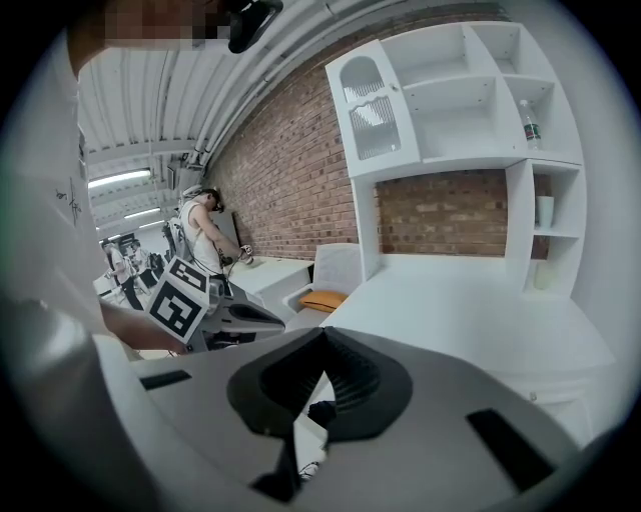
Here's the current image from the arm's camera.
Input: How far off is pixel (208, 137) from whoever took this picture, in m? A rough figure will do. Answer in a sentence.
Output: The range from the camera to pixel (208, 137) is 1.60 meters.
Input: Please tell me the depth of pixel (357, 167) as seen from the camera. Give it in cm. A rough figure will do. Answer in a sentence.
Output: Pixel (357, 167) lies at roughly 58 centimeters from the camera.
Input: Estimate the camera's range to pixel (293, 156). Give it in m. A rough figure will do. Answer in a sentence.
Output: Measured from the camera, pixel (293, 156) is 1.17 meters away.
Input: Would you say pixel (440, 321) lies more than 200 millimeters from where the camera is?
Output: yes
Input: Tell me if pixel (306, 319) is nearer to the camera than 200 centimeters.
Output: yes
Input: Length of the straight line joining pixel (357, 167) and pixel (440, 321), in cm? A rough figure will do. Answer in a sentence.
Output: The vector from pixel (357, 167) to pixel (440, 321) has a length of 65 centimeters.
